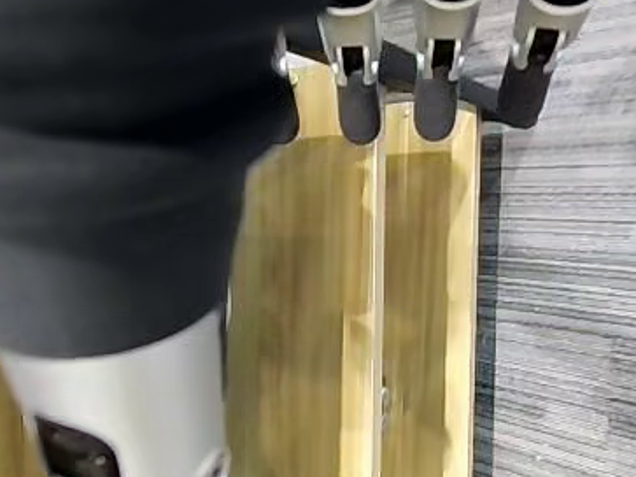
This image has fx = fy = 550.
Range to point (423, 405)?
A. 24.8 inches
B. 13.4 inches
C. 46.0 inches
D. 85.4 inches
A.
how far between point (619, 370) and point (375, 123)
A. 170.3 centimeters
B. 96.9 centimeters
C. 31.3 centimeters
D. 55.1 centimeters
D.
